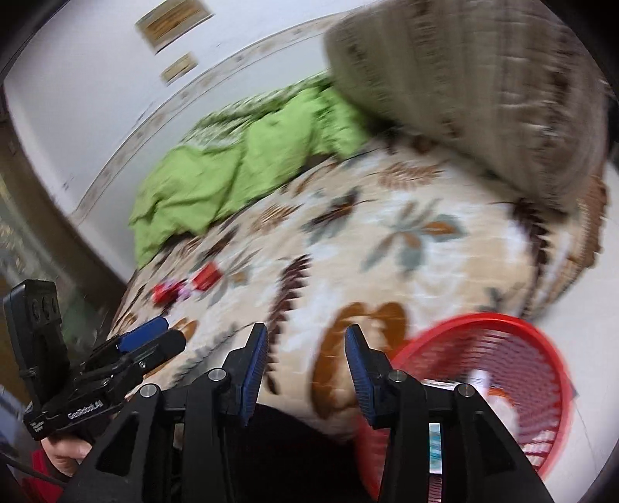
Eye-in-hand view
Tell me how far into the scene the red wrapper at (207, 277) sits, measured from the camera. Answer in cm. Return JSON. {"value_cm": 51.2}
How far is pixel (375, 242) from me, looking through this camera? Answer in cm. Return JSON. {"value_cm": 34.6}
From this vantage point, how far off is pixel (298, 120)? Answer in cm. Return JSON. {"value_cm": 67.0}
Guess how far pixel (261, 139) is from the lens. Answer in cm. Return JSON. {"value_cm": 73.1}
Distance of pixel (189, 156) from the lens? Answer in cm. Return JSON. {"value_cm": 74.8}
Estimate the camera's range to pixel (424, 332). Answer in cm. Return JSON. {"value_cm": 20.9}
Between pixel (120, 289) and pixel (188, 109), which is further from where the shot was taken? Return JSON. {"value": "pixel (120, 289)"}
